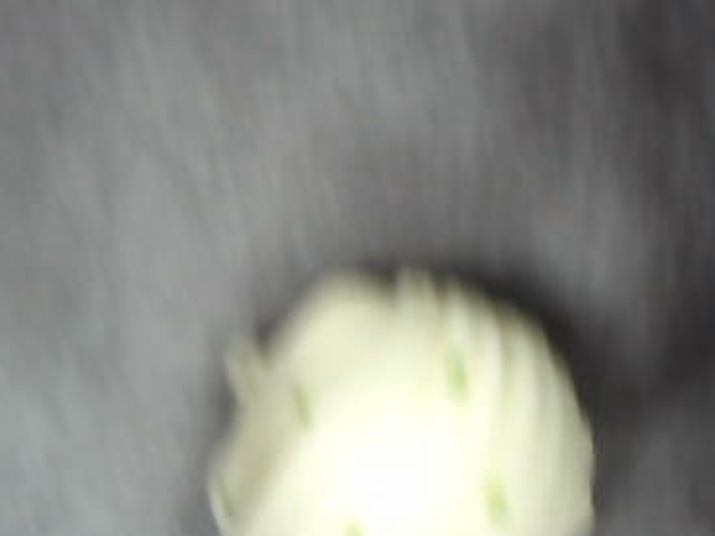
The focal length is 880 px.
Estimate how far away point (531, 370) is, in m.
0.121
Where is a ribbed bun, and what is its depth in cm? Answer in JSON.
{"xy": [404, 478], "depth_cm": 11.5}
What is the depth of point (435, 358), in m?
0.119
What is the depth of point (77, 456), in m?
0.145
